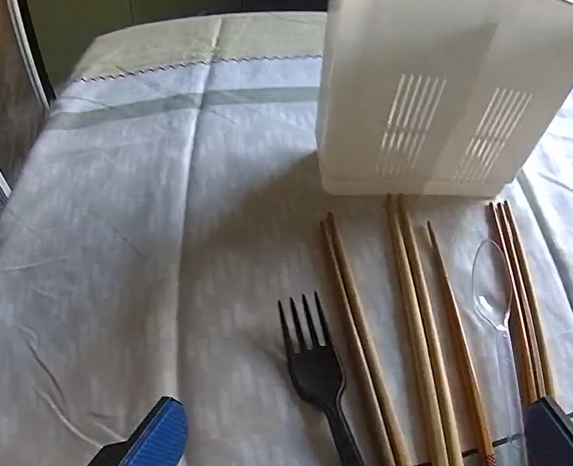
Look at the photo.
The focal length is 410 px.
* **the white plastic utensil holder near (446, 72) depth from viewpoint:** 18.0 centimeters.
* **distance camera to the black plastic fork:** 17.7 centimeters.
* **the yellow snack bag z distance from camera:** No yellow snack bag in view.
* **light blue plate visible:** No.
